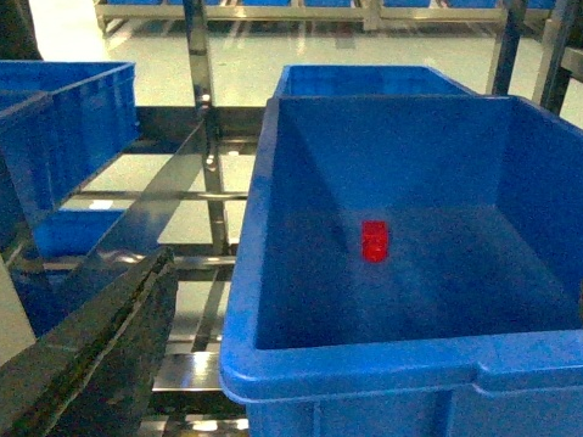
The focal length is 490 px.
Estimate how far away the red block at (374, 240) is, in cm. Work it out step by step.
Actual size ≈ 5.2 cm
Opposite edges: (374, 220), (374, 262)
Size in the image = 262 − 220 = 42 px
Distance = focal length × actual size / size in the image = 490 × 5.2 / 42 = 60.7 cm
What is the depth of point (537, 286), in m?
0.552
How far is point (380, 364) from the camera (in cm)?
21.7
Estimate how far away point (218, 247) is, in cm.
127.0
